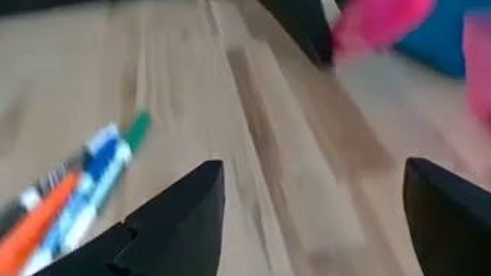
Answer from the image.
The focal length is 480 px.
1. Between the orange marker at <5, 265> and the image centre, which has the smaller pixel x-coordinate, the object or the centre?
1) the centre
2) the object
2
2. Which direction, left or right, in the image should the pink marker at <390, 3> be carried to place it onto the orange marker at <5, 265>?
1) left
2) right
1
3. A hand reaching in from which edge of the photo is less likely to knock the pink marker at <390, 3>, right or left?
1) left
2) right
1
